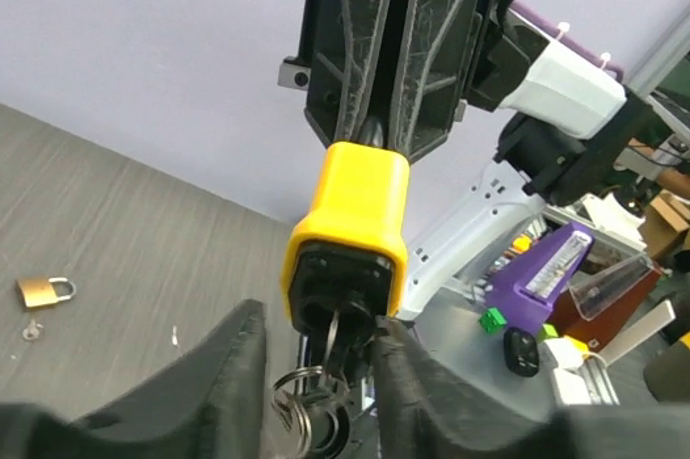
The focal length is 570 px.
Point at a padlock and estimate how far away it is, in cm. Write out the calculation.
Location: (41, 295)
Edges: (22, 294), (75, 291)
Size in pixels = sqrt((75 - 22)**2 + (294 - 291)**2) = 53 px
Actual size ~ 5.4 cm
Distance from the camera = focal length * actual size / size in pixels = 570 * 5.4 / 53 = 58.1 cm
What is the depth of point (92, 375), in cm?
57.2
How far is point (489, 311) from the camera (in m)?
0.938
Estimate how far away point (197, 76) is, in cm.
79.9
